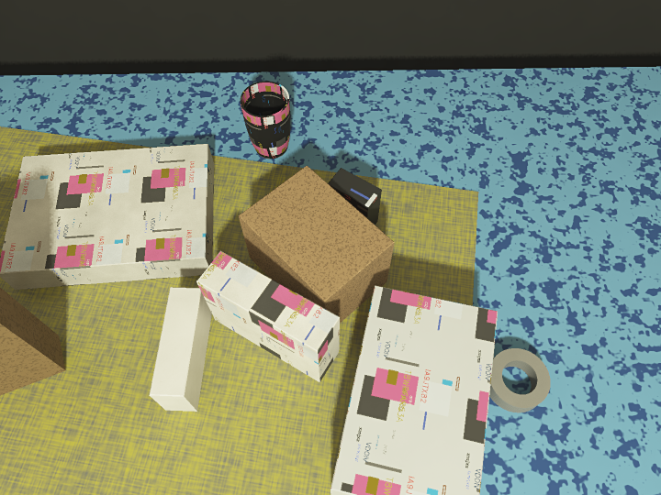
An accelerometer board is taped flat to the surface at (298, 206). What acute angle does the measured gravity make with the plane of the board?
90°

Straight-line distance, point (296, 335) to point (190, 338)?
10.2 cm

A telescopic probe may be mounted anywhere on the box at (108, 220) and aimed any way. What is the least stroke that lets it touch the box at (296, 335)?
3.3 cm

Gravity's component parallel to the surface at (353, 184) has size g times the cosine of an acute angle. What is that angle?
90°

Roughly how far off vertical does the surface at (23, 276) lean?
1°

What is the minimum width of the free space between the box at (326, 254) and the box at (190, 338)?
6.6 cm

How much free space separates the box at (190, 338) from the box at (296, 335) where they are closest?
0.4 cm

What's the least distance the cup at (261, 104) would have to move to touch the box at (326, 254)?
7.8 cm

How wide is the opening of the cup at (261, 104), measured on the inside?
4.8 cm

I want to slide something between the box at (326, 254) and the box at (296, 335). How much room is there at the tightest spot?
0.8 cm

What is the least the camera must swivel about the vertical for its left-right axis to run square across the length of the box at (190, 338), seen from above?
3°

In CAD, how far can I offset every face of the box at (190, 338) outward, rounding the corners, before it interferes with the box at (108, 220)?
3.7 cm

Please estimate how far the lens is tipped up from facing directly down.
29°

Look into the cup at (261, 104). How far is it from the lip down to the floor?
7.1 cm

